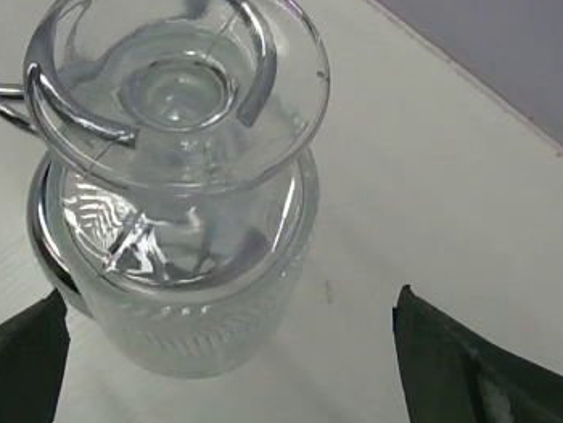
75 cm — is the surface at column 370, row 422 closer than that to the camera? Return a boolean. True
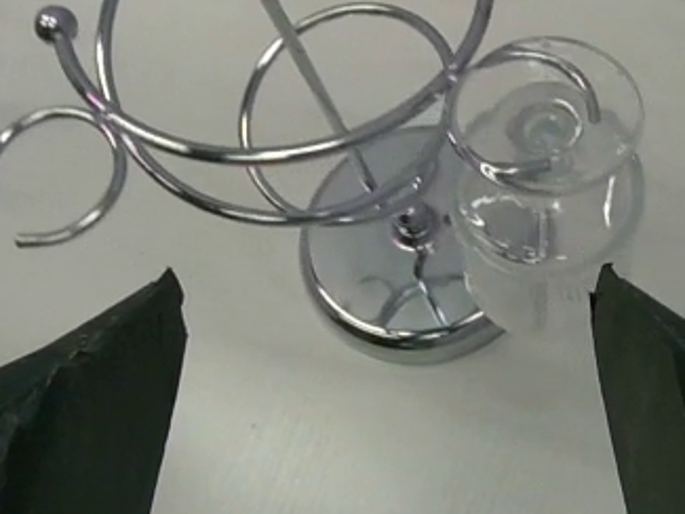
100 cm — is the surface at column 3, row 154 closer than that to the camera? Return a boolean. True
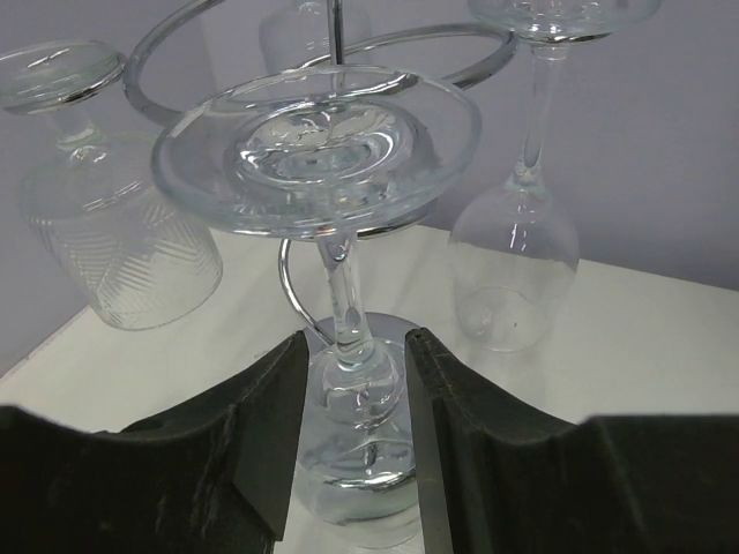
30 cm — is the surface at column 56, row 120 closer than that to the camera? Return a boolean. True
